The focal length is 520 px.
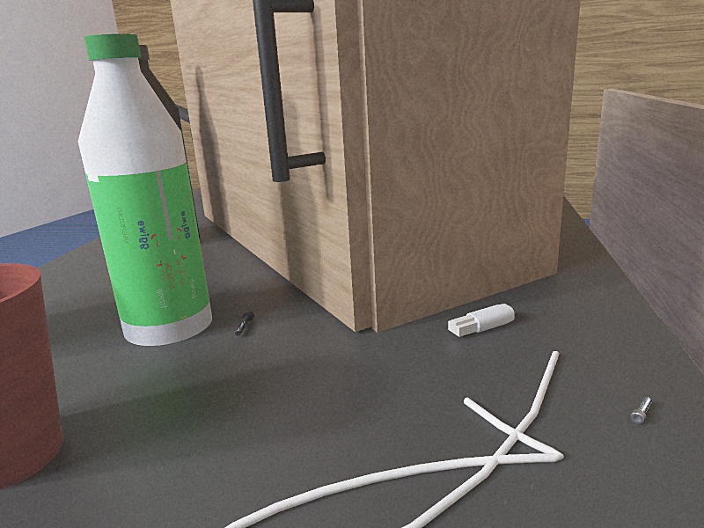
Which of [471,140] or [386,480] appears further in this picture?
[471,140]

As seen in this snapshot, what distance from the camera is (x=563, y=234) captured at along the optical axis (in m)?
0.530

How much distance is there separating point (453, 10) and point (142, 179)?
0.706 ft

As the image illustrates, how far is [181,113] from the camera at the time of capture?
0.944 metres

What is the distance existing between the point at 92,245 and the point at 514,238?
17.94 inches

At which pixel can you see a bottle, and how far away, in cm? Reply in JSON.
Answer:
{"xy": [142, 200], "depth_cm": 32.4}

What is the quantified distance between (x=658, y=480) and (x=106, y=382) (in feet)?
0.969

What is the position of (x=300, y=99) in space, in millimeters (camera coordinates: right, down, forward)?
(-34, -109, 348)

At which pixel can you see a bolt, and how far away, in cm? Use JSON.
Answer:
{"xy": [641, 411], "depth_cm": 25.5}

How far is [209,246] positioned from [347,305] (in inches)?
10.02

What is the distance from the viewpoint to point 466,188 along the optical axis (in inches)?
14.22

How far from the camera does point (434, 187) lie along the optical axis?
1.138 feet

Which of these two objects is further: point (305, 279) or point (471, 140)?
point (305, 279)

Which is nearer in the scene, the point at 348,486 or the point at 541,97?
the point at 348,486

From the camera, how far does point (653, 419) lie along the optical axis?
258 millimetres

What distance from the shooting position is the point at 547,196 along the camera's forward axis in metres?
0.405

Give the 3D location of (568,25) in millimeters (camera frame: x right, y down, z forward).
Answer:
(151, -166, 366)

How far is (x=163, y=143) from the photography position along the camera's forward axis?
32.4 cm

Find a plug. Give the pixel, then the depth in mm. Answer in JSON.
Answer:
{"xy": [482, 319], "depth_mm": 345}

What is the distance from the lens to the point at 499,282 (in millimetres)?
405
